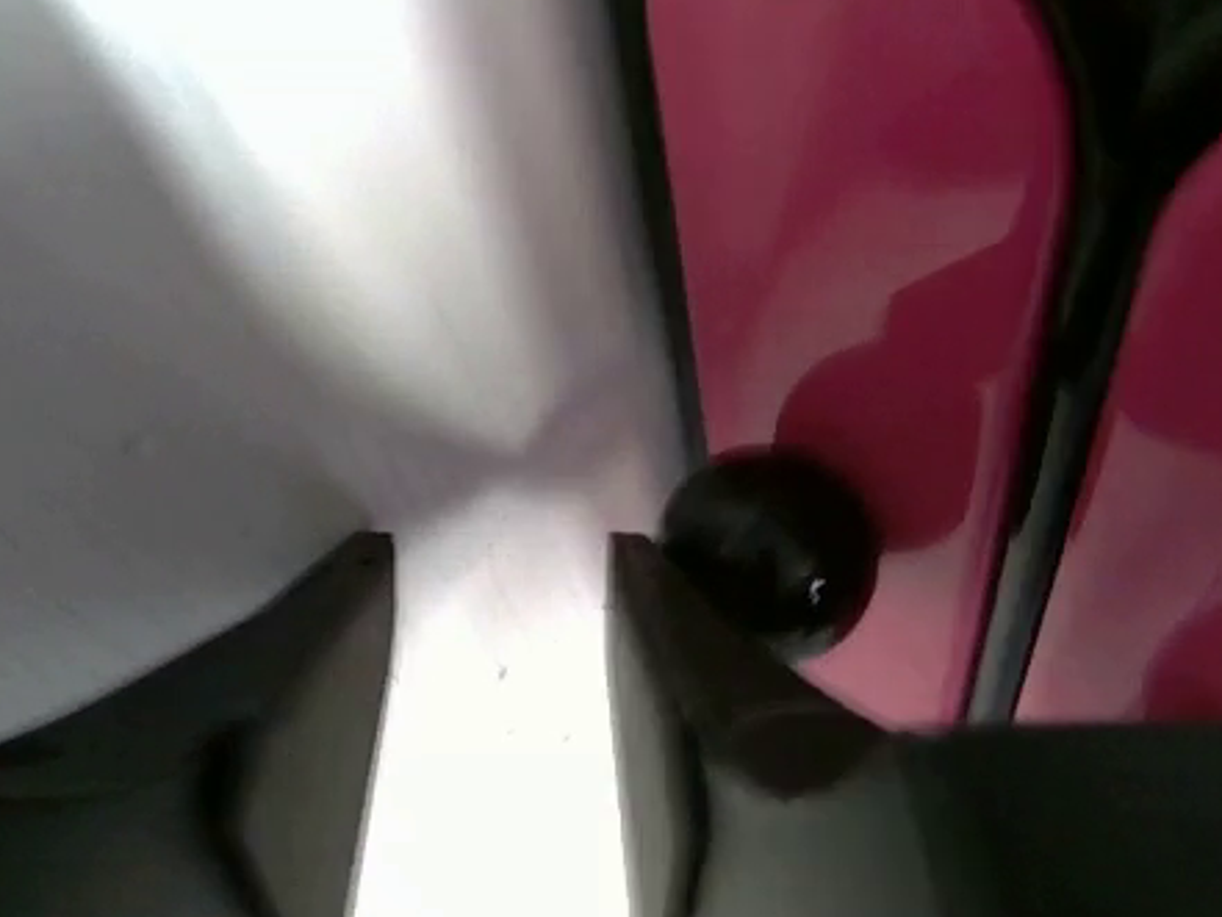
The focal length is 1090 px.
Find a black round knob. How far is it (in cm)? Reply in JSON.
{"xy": [771, 544], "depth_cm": 12.5}
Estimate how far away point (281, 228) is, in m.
0.114
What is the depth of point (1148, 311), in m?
0.089
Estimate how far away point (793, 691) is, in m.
0.089
